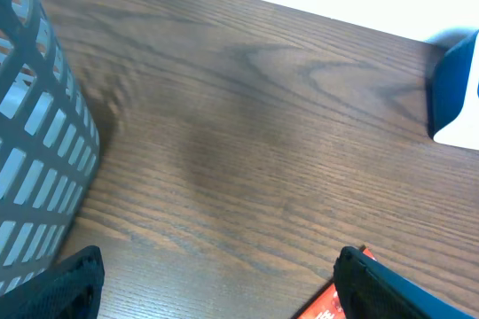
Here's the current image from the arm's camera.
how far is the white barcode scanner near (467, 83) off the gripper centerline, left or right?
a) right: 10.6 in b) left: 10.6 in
a) right: 10.6 in

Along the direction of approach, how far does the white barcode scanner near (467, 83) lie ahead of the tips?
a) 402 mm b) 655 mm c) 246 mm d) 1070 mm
c) 246 mm

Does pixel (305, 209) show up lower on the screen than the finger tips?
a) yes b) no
b) no

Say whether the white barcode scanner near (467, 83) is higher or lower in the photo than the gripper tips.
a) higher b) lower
a) higher

